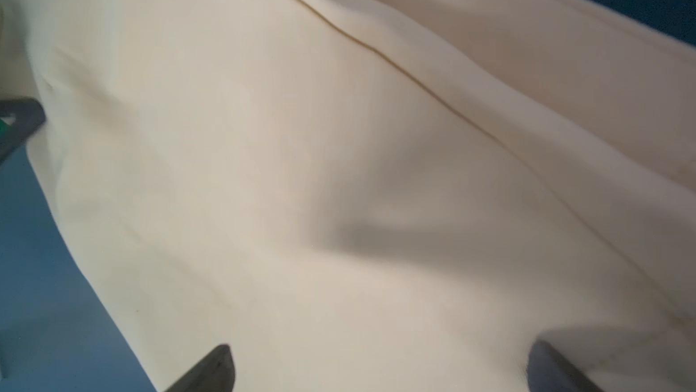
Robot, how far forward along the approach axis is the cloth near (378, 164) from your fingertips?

approx. 3.7 centimeters

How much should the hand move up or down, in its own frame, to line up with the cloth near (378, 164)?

4.7 centimeters up

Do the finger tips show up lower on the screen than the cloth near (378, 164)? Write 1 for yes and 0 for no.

1

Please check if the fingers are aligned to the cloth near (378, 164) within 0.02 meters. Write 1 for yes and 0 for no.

0

